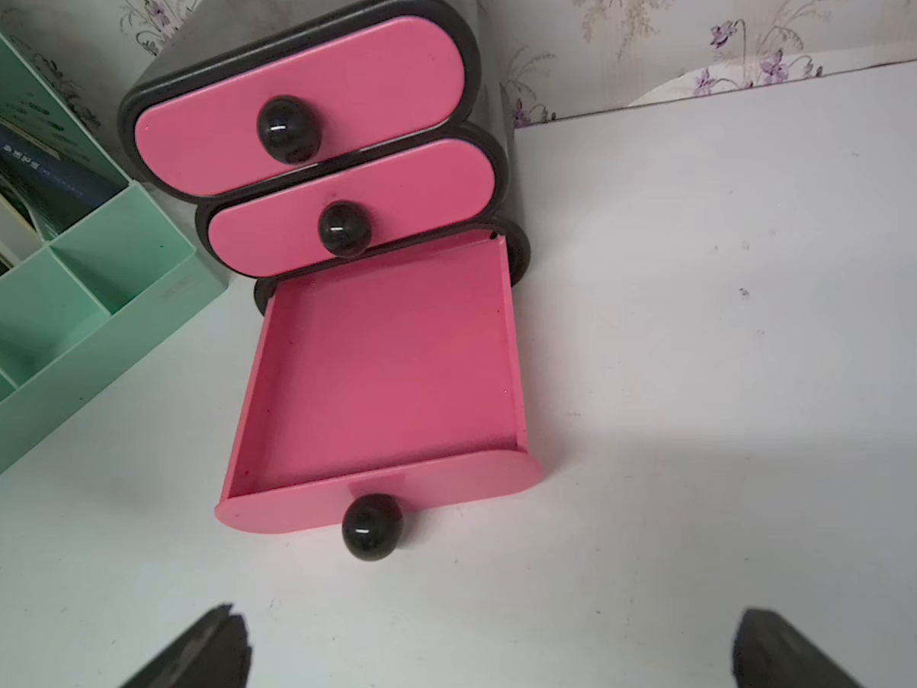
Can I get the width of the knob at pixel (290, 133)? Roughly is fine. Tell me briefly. The breadth of the knob at pixel (290, 133) is about 3 centimeters.
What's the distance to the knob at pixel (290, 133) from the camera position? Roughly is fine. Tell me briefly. The distance between the lens and the knob at pixel (290, 133) is 25 centimeters.
